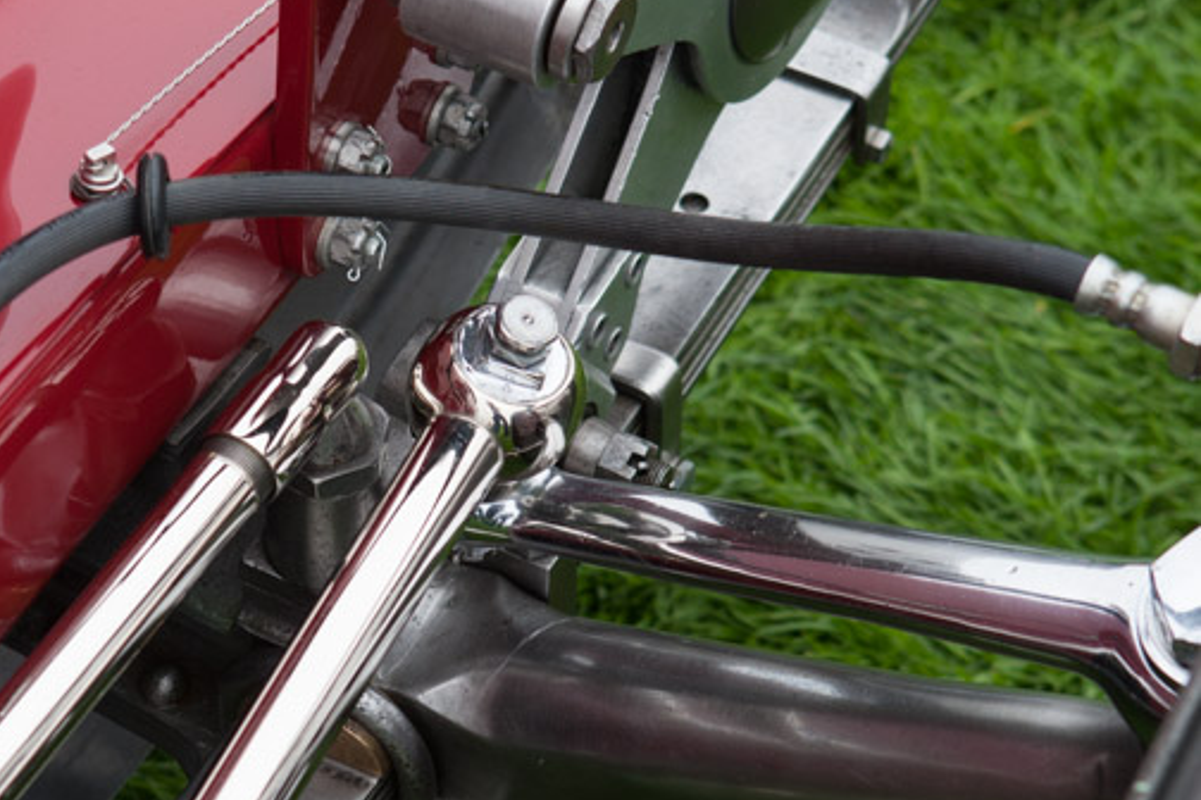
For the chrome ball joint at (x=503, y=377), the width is five centimetres.
